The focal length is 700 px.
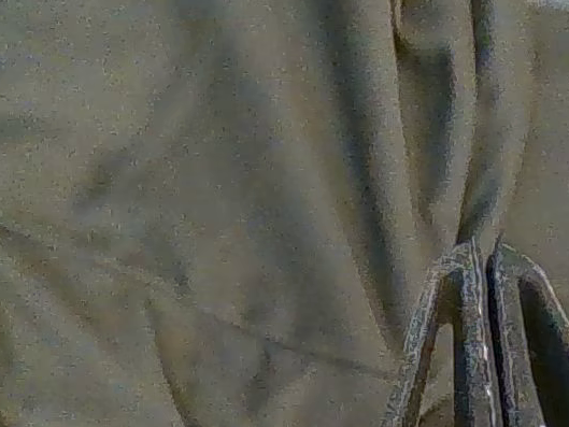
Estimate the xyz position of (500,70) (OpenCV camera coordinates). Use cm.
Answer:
(7.2, -4.8, 22.9)

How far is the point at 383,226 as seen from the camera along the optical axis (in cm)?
22.4

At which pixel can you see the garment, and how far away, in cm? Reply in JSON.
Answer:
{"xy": [164, 216], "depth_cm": 21.5}

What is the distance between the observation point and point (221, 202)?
21.7cm

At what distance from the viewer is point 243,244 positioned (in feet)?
0.717

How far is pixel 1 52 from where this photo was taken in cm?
19.7

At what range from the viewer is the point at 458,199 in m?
0.232

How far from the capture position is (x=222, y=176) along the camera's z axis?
0.216 m

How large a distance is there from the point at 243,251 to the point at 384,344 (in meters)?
0.054

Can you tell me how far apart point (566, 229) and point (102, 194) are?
0.546 feet

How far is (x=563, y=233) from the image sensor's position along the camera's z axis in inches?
10.27

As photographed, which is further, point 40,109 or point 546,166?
point 546,166

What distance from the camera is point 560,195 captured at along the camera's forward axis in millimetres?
258

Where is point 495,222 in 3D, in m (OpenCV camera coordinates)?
(0.075, 0.002, 0.243)

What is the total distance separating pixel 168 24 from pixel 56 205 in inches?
2.28

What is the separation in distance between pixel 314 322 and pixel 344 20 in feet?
0.298
